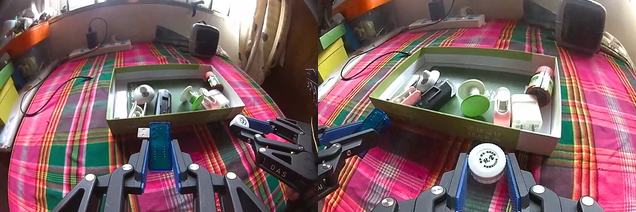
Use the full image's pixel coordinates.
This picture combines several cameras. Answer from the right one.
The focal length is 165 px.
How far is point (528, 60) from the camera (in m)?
0.239
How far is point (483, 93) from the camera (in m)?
0.205
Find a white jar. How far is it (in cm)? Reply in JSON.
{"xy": [486, 161], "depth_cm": 11.2}
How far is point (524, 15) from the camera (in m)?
0.463
